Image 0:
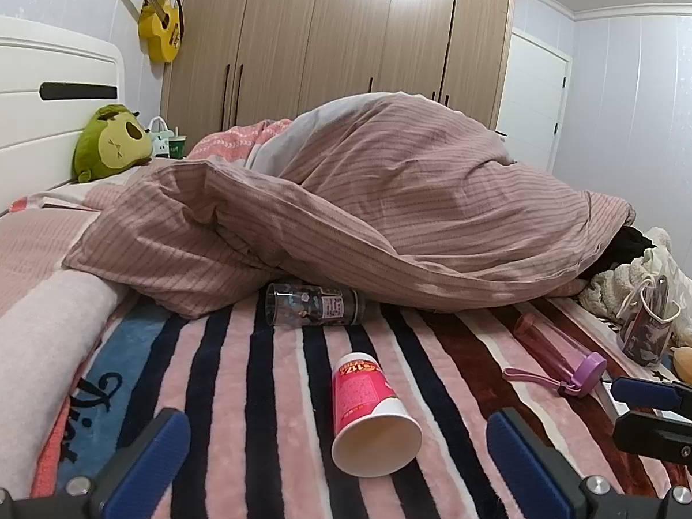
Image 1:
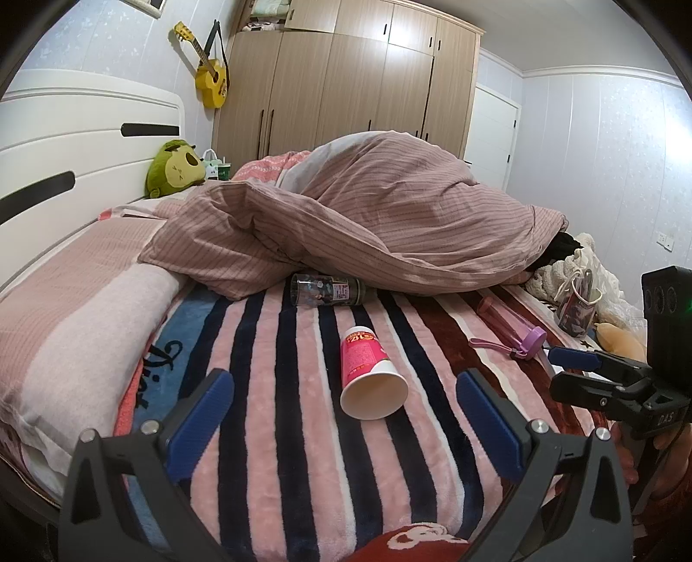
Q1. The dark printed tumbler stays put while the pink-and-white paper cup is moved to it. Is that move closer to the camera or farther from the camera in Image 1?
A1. farther

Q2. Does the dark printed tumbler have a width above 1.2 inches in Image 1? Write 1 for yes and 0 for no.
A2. 1

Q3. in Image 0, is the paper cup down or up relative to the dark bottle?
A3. down

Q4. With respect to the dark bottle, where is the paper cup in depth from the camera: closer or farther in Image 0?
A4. closer

